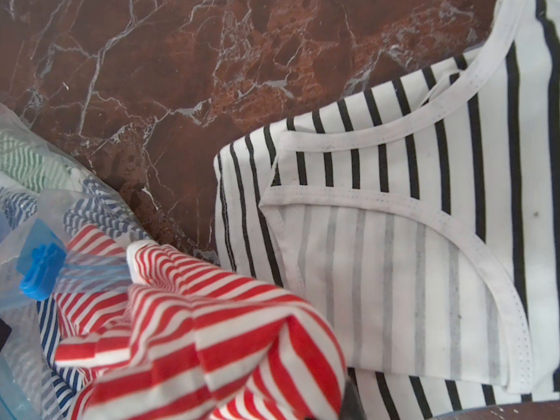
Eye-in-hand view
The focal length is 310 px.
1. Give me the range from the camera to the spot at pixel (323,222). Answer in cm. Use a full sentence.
Along the camera's viewing axis, the spot at pixel (323,222) is 19.5 centimeters out.
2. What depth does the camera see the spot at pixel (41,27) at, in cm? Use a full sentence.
The range from the camera to the spot at pixel (41,27) is 40.3 centimeters.
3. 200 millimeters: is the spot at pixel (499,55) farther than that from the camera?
Nope.
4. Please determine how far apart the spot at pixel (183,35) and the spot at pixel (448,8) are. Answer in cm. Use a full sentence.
Measured point to point, the spot at pixel (183,35) and the spot at pixel (448,8) are 22.7 centimeters apart.
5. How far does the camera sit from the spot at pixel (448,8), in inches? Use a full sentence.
The distance from the camera to the spot at pixel (448,8) is 7.9 inches.
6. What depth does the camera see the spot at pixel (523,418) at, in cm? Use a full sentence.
The range from the camera to the spot at pixel (523,418) is 15.8 centimeters.
